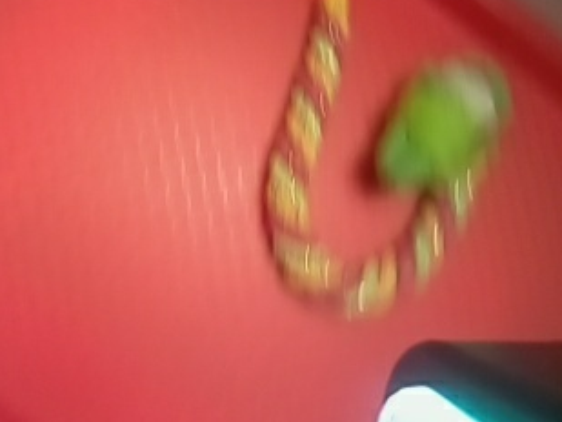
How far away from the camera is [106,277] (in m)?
0.26

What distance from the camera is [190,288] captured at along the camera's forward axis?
10.67 inches

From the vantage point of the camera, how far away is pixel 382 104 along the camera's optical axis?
1.000 ft

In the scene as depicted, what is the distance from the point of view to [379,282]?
0.29 meters

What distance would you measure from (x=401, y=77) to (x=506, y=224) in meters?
0.09

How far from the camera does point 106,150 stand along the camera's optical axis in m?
0.26

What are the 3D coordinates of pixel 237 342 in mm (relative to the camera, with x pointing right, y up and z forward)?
(-19, -60, 276)

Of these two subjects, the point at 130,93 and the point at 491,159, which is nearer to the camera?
the point at 130,93

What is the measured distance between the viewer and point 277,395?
280 millimetres

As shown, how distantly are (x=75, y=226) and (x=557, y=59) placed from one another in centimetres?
25.0

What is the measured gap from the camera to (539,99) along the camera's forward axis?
1.086 feet

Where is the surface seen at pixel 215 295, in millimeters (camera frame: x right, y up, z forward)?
(-28, -38, 274)

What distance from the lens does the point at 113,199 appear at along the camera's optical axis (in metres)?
0.26

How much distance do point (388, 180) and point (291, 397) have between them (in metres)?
0.11

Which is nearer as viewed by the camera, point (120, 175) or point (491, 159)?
point (120, 175)

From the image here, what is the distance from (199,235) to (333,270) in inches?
2.52

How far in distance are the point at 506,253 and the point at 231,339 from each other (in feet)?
0.47

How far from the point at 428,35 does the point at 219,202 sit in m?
0.14

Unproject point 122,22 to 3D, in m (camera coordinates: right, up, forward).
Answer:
(-0.071, 0.088, 0.269)

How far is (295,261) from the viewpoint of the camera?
11.02 inches
